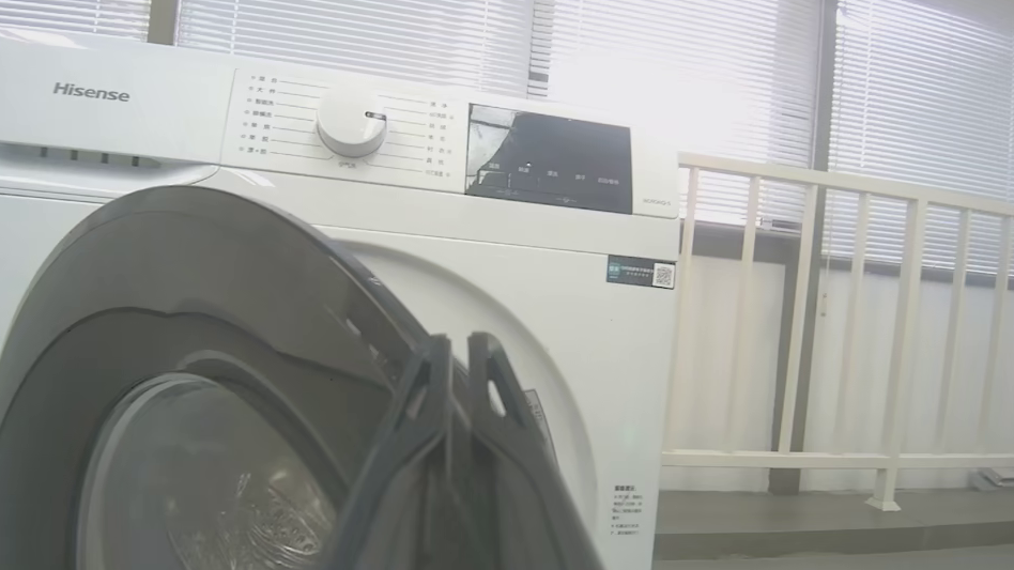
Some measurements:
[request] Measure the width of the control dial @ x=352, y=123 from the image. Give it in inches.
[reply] 2in.
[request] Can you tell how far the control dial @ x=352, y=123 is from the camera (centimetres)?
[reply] 41cm.
